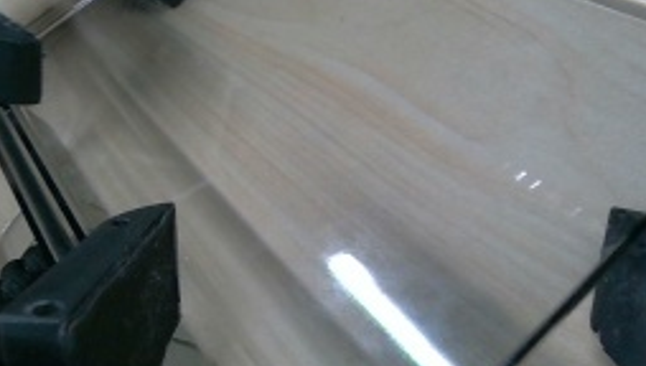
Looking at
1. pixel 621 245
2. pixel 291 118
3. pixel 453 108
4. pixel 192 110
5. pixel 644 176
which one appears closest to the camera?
pixel 621 245

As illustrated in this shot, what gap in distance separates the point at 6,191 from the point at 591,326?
219 mm

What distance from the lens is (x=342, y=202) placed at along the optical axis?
0.141m

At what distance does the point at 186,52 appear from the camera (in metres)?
0.200

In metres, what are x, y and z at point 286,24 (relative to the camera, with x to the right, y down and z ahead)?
(-0.012, -0.051, 0.178)

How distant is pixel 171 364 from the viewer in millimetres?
149

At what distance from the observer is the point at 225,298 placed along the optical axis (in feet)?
0.487

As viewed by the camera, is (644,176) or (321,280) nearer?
(644,176)

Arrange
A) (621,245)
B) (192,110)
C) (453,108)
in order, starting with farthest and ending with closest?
(192,110) → (453,108) → (621,245)

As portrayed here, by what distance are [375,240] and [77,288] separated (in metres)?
0.079

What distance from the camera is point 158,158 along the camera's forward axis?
185 millimetres

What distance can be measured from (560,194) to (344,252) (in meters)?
0.051

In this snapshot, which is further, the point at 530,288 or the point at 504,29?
the point at 504,29

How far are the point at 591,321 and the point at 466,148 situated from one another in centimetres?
4.7

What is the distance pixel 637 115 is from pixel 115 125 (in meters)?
0.170

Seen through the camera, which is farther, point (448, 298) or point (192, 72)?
point (192, 72)

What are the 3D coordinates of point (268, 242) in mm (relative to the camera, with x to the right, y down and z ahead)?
(-14, 16, 148)

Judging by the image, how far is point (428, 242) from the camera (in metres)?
0.124

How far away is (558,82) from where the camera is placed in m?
0.123

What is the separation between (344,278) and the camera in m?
0.132

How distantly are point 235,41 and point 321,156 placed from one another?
0.063 metres

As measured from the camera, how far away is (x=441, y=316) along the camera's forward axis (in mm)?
116

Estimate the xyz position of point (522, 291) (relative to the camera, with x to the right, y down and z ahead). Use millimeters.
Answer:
(40, 22, 110)
